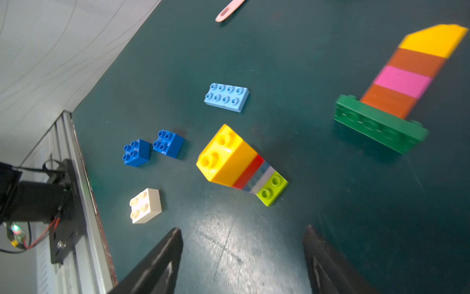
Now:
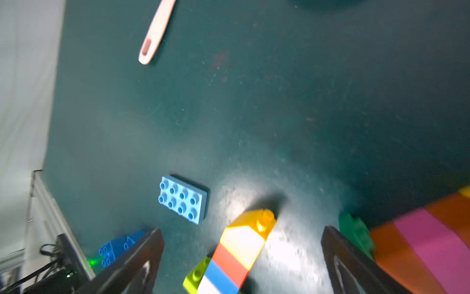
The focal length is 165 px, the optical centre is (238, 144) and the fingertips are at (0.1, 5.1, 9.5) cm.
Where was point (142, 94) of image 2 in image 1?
[210, 40]
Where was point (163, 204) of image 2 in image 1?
[207, 101]
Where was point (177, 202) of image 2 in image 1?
[222, 96]
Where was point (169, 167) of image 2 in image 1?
[218, 81]
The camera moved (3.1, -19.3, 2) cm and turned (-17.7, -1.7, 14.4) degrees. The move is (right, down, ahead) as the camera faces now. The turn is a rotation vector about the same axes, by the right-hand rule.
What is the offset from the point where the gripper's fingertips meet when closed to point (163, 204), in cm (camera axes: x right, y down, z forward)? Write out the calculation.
In image 1: (207, 101)
Lens distortion: small
Without the rotation = (207, 101) rotated by (17.7, 1.7, -14.4) degrees = (190, 51)
Shift in y = 51 - 204 = -153 px
Pixels from centre = 51 - 144 = -93 px
Depth = (focal length * move down - pixels from centre * move ahead) / shift = (165 * (-19.3) - (-93) * 2) / (-153) = (-3184.5 - (-186)) / (-153) = -2998.5 / (-153) = 19.6 cm
Right of the camera ≈ -8.9 cm
Down from the camera ≈ 6.6 cm
Offset = (right, down, depth) - fingertips = (-8.9, 6.6, 19.6) - (0.1, 5.1, 9.5) = (-9.0, 1.5, 10.1) cm
Between the fingers? no
